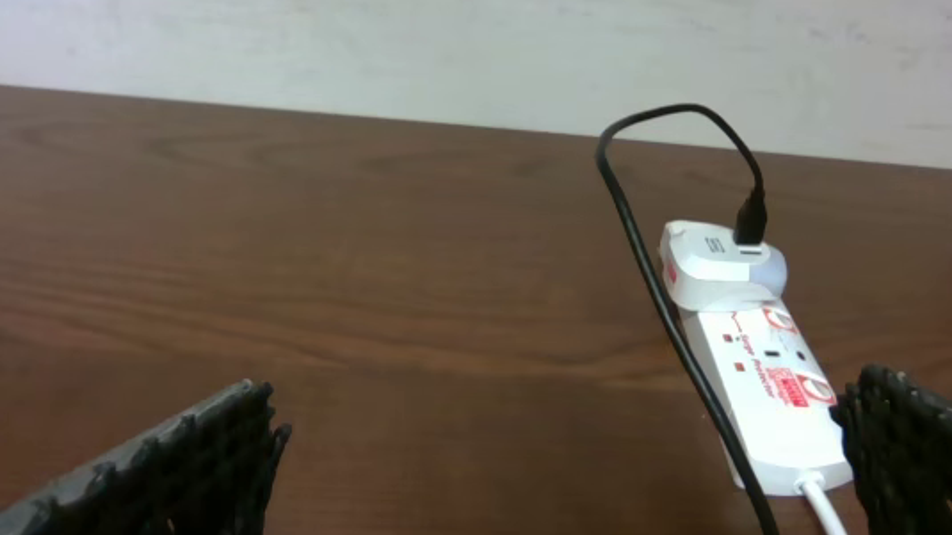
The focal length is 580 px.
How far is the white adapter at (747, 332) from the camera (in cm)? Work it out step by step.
True span ≈ 16.0 cm
Endpoints: (707, 224), (807, 492)
Apparent span = sqrt((807 - 707)^2 + (492 - 224)^2) = 286 px
Depth = focal length * true span / apparent span = 580 * 16.0 / 286 = 32.4 cm
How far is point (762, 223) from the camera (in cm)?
35.8
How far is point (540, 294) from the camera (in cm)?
38.5
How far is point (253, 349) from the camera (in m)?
0.318
